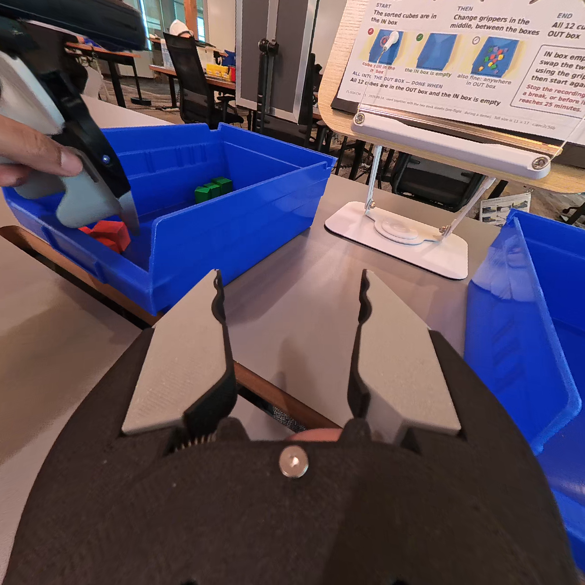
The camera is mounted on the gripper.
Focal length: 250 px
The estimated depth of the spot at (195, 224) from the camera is 174 mm.
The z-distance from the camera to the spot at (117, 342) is 196 mm.
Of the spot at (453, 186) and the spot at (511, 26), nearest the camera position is the spot at (511, 26).
